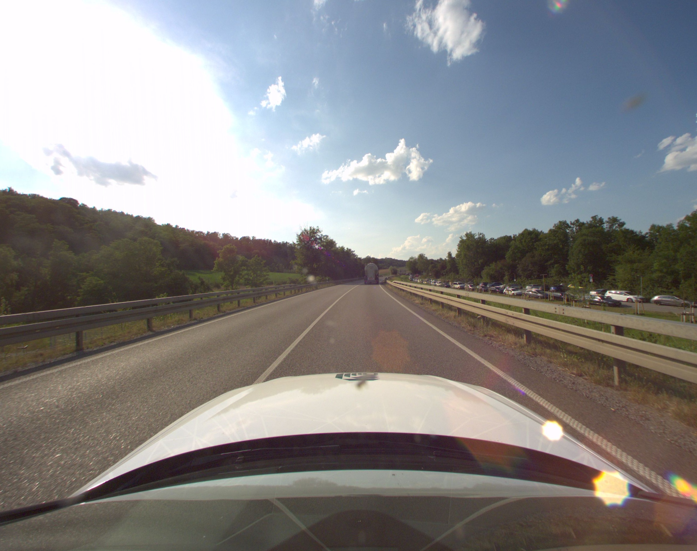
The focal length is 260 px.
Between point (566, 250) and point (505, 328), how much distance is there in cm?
8828

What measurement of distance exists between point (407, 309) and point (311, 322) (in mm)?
4660

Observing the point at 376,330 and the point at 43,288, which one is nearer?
the point at 376,330

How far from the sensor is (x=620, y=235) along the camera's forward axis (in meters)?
62.9

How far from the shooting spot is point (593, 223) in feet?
249

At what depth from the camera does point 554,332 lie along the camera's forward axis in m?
4.48

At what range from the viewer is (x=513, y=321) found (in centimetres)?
569

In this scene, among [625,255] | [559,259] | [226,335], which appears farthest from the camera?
[559,259]

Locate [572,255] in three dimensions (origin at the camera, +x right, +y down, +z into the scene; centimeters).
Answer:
(5674, -477, 6743)

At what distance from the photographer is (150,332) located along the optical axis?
7.25 m

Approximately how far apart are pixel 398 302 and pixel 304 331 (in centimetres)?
828

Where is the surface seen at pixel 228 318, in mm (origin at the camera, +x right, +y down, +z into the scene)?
(-4591, 1604, 9599)

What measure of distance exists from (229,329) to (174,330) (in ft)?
4.88

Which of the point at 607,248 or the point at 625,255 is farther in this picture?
the point at 607,248

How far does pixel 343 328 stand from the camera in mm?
7400

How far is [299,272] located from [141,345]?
173 feet

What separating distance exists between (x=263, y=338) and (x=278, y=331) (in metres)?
0.85

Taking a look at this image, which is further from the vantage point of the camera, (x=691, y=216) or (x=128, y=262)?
(x=128, y=262)

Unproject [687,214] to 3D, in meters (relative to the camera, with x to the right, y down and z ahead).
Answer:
(54.17, -9.51, 42.28)

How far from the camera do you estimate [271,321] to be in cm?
865

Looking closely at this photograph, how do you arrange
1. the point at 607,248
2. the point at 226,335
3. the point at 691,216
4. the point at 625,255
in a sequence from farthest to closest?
the point at 607,248 > the point at 625,255 > the point at 691,216 > the point at 226,335

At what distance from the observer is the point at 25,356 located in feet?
18.2

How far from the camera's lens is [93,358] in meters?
4.82
